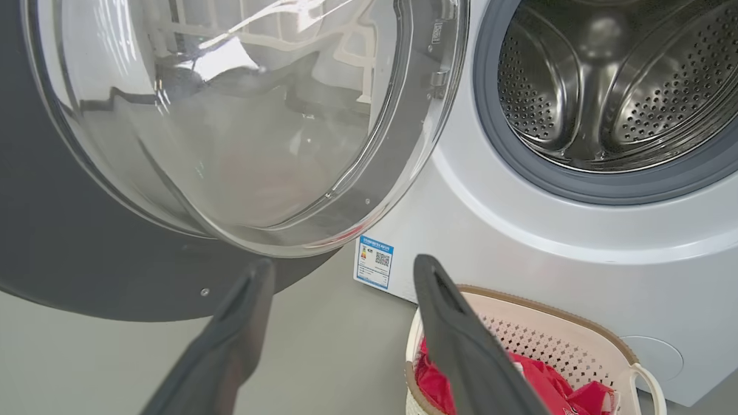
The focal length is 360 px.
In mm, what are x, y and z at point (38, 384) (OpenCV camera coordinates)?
(-454, 244, 461)

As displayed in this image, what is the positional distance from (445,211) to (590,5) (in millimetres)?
401

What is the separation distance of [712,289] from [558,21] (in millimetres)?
451

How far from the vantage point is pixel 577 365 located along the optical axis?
0.510 meters

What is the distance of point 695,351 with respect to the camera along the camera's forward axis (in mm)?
473

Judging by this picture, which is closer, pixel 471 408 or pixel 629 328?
pixel 471 408

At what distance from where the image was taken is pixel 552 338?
520 mm

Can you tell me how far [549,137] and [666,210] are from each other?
0.311 meters

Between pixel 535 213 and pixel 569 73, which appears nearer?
pixel 535 213

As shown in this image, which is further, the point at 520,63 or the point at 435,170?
the point at 520,63

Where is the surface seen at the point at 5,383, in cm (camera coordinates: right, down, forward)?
(-49.8, 24.3, 45.3)

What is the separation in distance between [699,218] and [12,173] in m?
0.594

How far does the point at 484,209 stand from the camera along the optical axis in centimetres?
50.6

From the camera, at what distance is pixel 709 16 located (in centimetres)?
50.9

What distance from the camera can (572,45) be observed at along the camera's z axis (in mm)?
621

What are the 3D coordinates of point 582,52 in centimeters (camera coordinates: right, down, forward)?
(36.8, -26.8, 62.2)

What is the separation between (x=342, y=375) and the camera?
0.536 m

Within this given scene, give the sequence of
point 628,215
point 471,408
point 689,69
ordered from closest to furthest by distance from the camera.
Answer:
1. point 471,408
2. point 628,215
3. point 689,69

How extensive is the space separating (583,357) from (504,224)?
21.3 cm

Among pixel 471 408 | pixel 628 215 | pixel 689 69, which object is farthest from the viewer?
pixel 689 69

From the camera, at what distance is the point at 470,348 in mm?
70

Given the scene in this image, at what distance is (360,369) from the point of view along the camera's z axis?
547 mm

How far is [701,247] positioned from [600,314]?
0.148 meters
